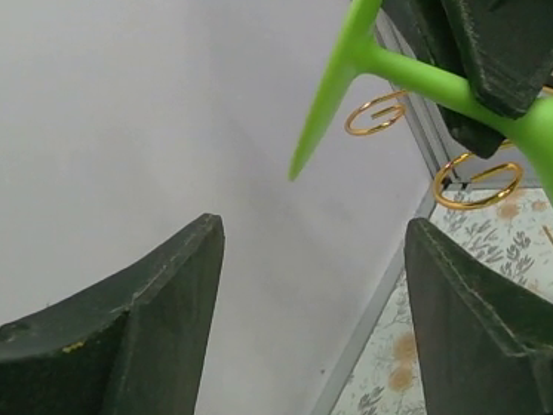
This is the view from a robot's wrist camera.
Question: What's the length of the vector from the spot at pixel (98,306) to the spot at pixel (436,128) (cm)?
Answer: 77.9

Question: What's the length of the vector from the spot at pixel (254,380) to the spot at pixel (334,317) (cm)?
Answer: 13.7

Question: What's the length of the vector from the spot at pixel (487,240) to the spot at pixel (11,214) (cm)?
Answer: 52.3

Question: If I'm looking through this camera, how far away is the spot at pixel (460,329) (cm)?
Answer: 9.3

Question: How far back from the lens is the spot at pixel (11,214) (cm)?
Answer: 42.2

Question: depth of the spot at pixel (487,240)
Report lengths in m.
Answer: 0.694

